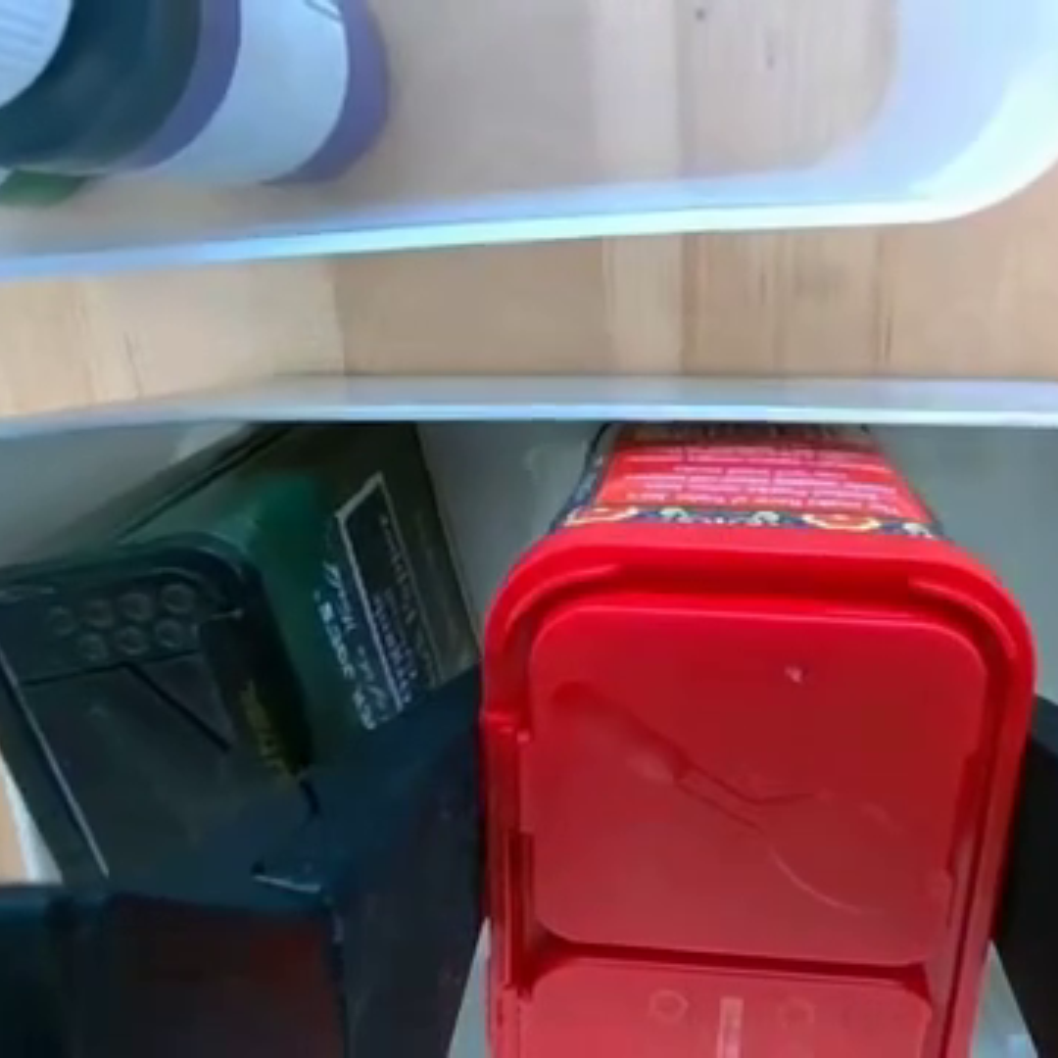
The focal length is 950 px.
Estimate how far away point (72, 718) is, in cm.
9.6
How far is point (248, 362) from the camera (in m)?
0.168
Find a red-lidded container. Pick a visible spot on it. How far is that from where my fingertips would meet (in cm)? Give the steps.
Where the fingertips would meet: pixel (722, 705), depth ≈ 11.0 cm
Red-lidded container: pixel (759, 650), depth ≈ 7.8 cm
Forward = object depth − fingertip depth = 7.8 − 11.0 = -3.2 cm
Right of the fingertips ≈ 0.0 cm
Down from the fingertips ≈ -1.0 cm
Straight-line distance = √(forward² + right² + down²) = √((-3.2)² + 0.0² + (-1.0)²) = 3.4 cm
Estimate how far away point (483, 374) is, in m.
0.168
